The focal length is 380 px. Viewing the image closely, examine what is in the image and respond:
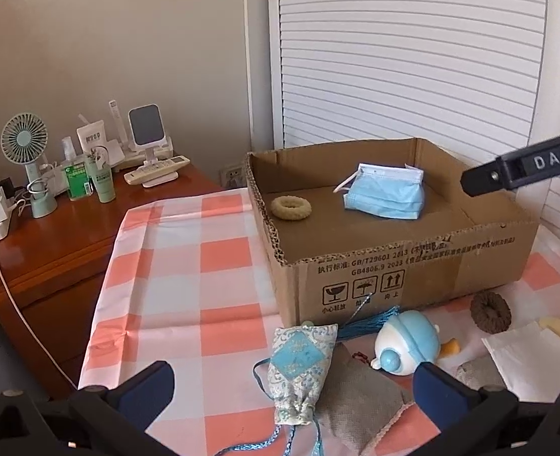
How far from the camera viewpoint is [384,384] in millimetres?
246

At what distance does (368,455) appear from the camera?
211mm

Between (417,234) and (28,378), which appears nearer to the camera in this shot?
(417,234)

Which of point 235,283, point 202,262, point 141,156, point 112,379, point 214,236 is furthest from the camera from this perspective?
point 141,156

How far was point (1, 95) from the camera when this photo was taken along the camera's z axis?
2.195ft

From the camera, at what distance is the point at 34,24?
64.6 centimetres

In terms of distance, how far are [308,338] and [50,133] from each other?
2.809ft

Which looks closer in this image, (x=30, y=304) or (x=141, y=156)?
(x=30, y=304)

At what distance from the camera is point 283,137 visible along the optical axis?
1.115 meters

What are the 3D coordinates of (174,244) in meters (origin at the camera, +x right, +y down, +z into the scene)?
(-0.126, 0.017, 0.435)

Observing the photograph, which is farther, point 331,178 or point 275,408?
point 331,178

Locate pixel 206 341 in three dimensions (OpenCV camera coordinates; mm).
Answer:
(-63, 95, 304)

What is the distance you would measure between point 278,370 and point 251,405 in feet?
0.129

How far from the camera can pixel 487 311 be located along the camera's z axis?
308 mm

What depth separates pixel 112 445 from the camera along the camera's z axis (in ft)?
0.205

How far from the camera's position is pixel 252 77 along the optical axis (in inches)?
40.72

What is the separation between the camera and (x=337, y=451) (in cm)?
21.6

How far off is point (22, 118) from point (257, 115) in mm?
675

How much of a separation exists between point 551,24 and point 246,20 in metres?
0.804

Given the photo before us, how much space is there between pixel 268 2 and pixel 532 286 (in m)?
0.961

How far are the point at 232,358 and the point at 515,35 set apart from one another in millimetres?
601

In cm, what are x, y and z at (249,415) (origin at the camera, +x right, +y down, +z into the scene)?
(-2.3, 13.2, 24.5)

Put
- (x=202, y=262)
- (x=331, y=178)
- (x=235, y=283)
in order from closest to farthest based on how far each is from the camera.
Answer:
(x=235, y=283) → (x=202, y=262) → (x=331, y=178)
